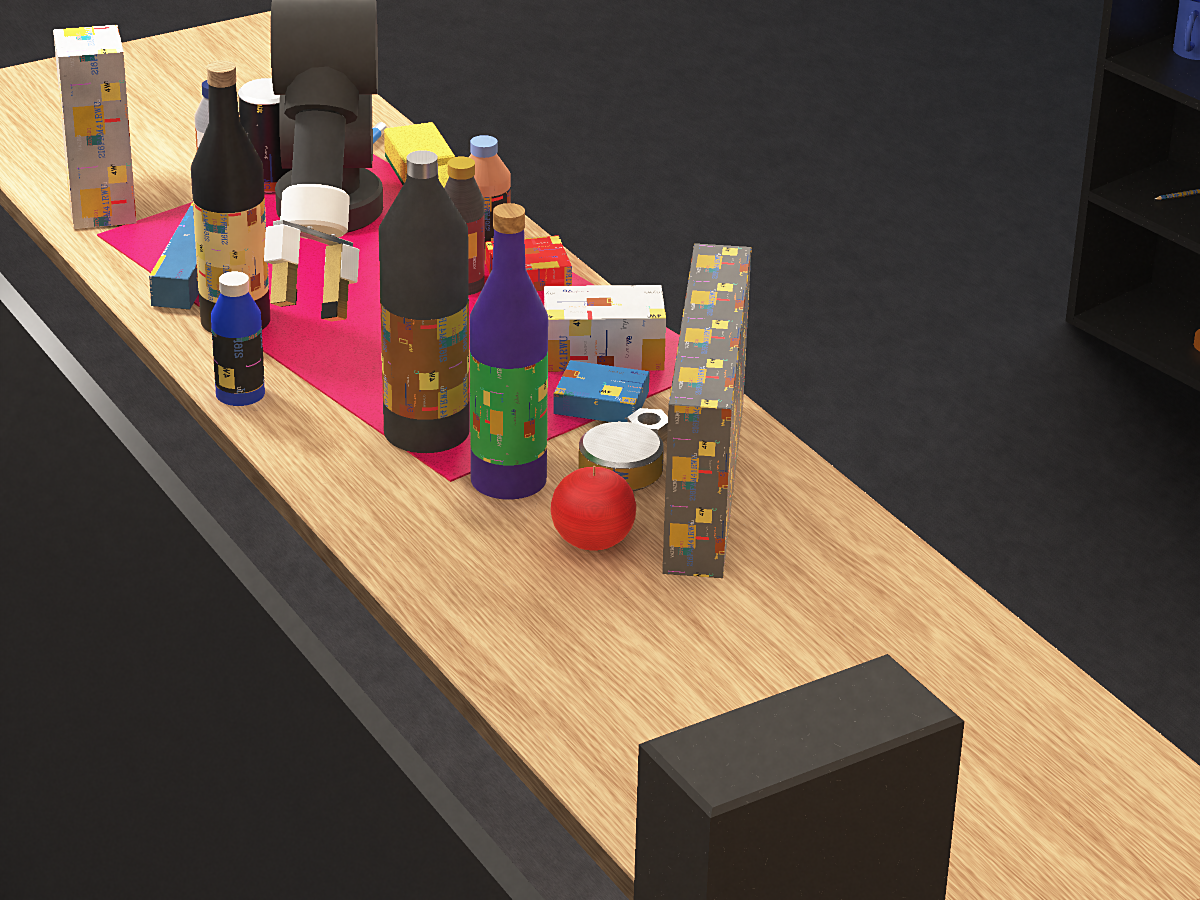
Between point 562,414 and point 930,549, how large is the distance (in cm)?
42.8

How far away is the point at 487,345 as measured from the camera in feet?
8.98

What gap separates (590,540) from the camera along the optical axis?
2.72 metres

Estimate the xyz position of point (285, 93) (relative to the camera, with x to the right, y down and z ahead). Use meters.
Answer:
(-0.313, -0.355, 2.842)

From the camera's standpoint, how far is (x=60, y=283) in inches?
187.86

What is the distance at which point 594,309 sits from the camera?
3018 mm

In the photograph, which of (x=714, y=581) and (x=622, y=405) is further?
(x=622, y=405)

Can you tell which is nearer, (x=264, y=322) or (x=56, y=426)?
(x=56, y=426)

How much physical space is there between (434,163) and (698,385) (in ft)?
1.14

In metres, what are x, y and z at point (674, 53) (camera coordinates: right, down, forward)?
(0.146, -0.777, 5.597)

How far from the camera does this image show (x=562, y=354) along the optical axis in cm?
302.2

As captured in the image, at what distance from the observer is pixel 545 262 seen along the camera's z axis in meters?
3.18

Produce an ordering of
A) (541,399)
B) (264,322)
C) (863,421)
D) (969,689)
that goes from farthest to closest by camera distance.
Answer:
(863,421), (264,322), (541,399), (969,689)

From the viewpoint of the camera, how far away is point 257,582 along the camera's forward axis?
93.65 inches

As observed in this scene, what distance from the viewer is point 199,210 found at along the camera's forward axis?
3016 mm

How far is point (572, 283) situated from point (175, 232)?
0.45 metres

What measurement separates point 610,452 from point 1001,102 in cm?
278.3

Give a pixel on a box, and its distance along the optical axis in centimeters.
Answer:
(95, 126), 322.3 centimeters
